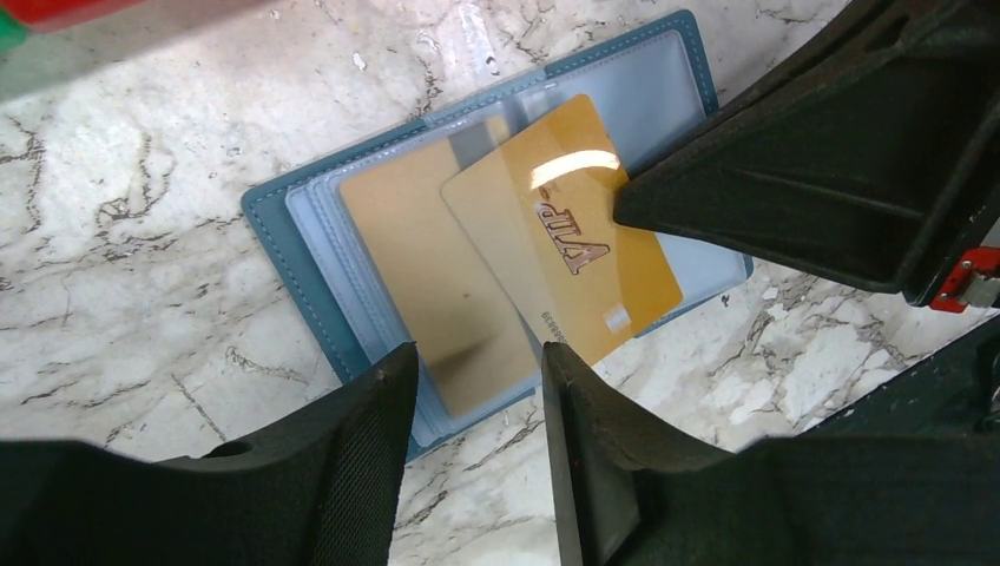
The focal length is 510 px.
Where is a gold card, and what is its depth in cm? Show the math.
Pixel: (449, 297)
Edge pixels: (392, 160), (503, 390)
Apparent size = √((503 - 392)² + (390 - 160)²) = 255 px
True size ≈ 8.4 cm
Depth = focal length × true size / apparent size = 510 × 8.4 / 255 = 16.8 cm
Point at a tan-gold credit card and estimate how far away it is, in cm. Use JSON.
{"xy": [581, 268], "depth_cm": 17.4}
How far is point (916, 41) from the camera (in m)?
0.107
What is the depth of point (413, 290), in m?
0.157
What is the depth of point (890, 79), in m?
0.119
